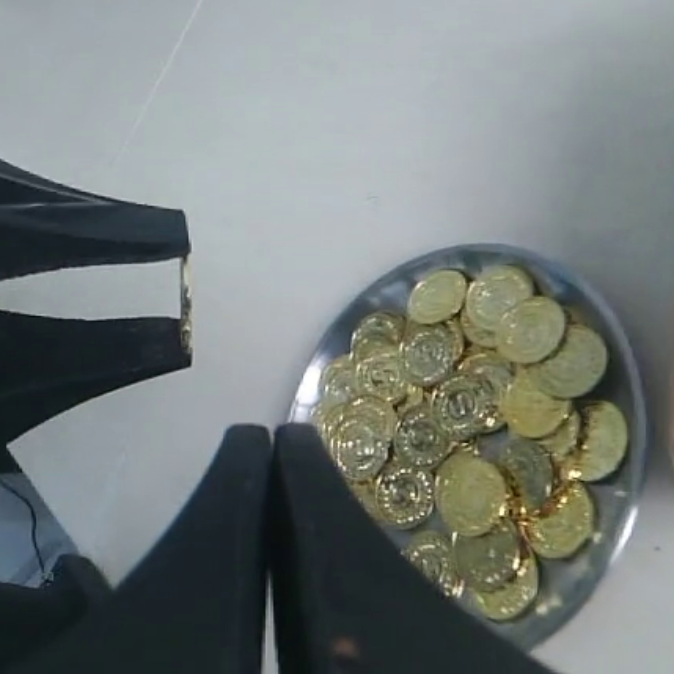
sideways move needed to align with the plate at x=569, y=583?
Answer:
right 4.8 inches
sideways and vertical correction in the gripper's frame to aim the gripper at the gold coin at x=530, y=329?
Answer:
right 4.9 inches / down 3.2 inches
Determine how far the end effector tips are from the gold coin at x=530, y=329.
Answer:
10.7 inches
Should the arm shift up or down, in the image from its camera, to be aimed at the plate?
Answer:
down
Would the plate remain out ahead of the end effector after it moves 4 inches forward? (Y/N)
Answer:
Y
